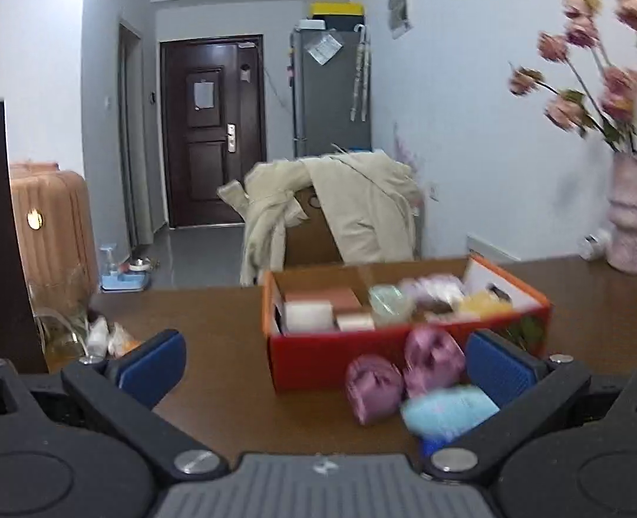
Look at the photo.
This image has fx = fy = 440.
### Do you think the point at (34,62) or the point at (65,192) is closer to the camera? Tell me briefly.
It's the point at (65,192).

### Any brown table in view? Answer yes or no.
yes

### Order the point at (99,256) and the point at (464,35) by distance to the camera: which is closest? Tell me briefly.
The point at (464,35) is closest.

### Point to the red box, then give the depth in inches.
(330,363), 17.3 inches

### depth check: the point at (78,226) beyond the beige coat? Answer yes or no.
no

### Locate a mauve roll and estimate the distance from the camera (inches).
(433,289), 24.3 inches

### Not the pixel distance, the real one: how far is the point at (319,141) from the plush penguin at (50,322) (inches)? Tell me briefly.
This image doesn't seem to have a plush penguin in it.

